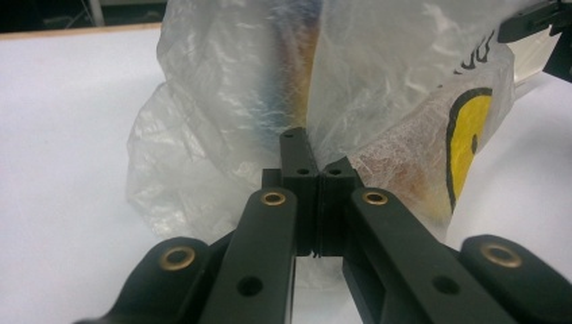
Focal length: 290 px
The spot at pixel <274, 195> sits 8.0 centimetres from the camera.
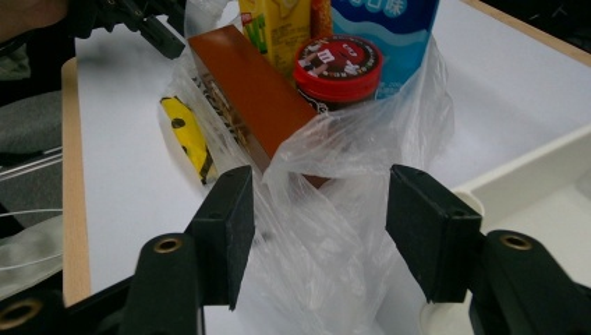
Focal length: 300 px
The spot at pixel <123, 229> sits 22.5 centimetres from the camera.
